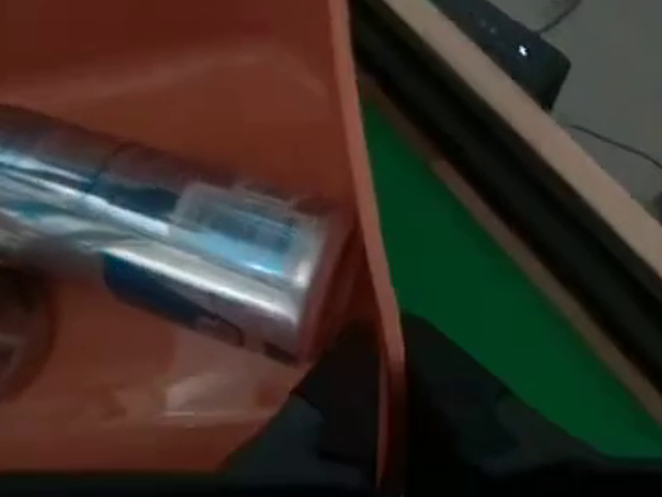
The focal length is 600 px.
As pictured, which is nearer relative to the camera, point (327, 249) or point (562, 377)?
point (327, 249)

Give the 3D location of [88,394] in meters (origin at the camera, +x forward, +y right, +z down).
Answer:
(0.196, -0.080, 0.048)

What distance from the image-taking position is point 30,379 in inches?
7.74

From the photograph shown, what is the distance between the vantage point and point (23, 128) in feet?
0.594

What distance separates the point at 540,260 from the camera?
0.672 feet

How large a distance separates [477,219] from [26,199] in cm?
14.6

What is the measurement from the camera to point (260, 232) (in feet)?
0.526

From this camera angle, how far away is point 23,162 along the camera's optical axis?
17.4 cm

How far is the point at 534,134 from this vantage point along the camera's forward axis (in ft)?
0.670

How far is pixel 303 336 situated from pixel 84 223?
70mm

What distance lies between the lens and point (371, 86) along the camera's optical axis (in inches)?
9.31

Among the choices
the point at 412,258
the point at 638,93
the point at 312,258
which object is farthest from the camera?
the point at 638,93

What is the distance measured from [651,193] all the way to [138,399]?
108.2cm

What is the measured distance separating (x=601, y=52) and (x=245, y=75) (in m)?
1.130

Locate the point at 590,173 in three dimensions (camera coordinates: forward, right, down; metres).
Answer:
(0.199, 0.084, -0.025)

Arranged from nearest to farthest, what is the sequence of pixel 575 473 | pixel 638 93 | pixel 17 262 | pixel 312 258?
pixel 575 473, pixel 312 258, pixel 17 262, pixel 638 93

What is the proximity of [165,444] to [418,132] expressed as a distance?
5.51 inches

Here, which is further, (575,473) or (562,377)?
(562,377)

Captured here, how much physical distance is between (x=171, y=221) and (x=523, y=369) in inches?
4.75

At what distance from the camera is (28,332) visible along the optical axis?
0.628 ft

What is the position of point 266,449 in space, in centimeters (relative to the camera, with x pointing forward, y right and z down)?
(6.1, -0.7, 2.0)

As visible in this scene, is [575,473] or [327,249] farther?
[327,249]

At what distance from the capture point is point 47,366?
20.0cm
